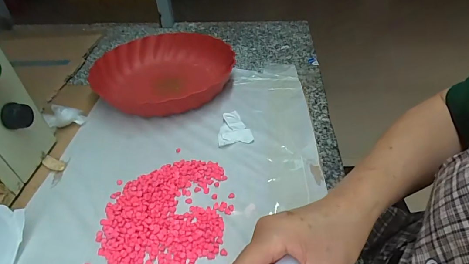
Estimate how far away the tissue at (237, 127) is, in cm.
42.7
